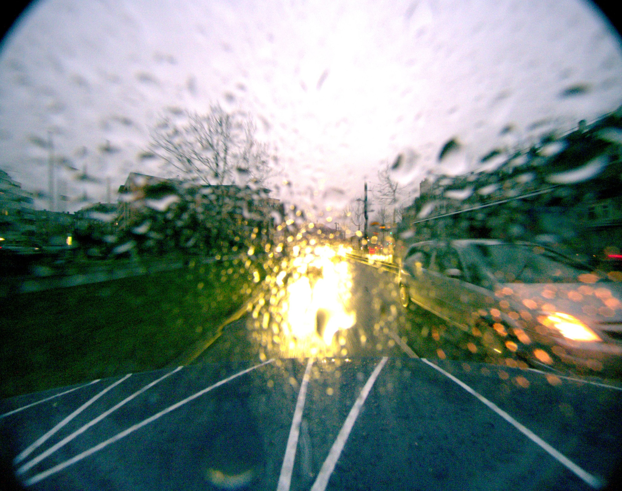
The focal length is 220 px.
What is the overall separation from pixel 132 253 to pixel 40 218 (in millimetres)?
6566

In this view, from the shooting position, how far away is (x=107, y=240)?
61.6 ft

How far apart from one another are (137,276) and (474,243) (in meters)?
14.0

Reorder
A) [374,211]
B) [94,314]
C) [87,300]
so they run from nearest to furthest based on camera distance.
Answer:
[94,314] → [87,300] → [374,211]

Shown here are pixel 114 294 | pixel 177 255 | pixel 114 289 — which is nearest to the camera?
pixel 114 294

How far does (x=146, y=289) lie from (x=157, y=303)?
7.06 ft

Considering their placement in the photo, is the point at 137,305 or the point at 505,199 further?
the point at 505,199

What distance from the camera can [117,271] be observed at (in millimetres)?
11660

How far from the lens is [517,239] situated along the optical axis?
20.2 ft

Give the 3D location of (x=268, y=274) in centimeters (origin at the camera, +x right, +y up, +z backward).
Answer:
(-240, -145, -1203)

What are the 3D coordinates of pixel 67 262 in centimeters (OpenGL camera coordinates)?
(-1018, -62, -907)

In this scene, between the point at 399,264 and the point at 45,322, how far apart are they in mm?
7661

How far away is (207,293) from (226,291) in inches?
22.1

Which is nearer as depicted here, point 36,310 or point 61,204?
point 36,310

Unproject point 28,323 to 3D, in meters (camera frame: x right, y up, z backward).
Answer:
(-5.44, -1.44, -4.18)

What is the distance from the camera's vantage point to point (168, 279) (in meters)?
9.64

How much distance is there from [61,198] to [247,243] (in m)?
43.6

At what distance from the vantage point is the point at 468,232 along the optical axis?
7514 millimetres

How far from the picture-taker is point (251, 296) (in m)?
6.81

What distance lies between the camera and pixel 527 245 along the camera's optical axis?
17.5ft

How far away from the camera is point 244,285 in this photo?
8563mm

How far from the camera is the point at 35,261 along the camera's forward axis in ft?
32.4

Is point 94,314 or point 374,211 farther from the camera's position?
point 374,211
